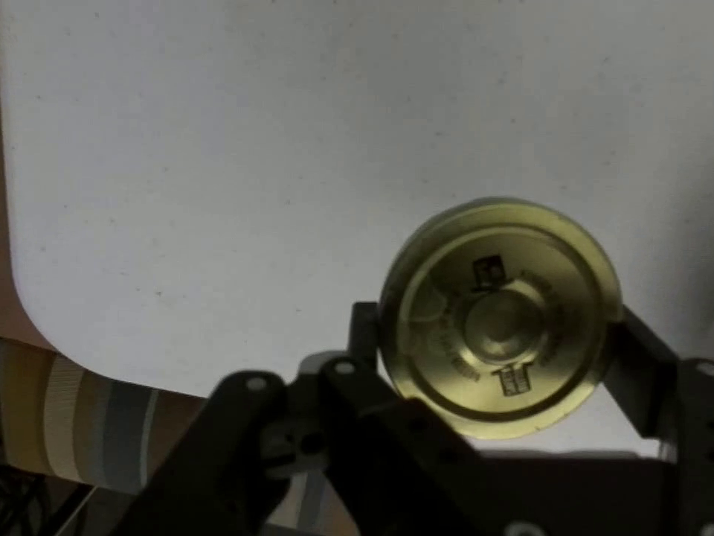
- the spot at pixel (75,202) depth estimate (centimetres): 21
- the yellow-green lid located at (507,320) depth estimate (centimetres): 14
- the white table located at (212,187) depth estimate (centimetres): 21
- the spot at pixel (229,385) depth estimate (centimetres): 11
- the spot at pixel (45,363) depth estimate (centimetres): 33
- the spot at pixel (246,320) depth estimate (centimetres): 23
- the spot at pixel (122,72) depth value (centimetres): 19
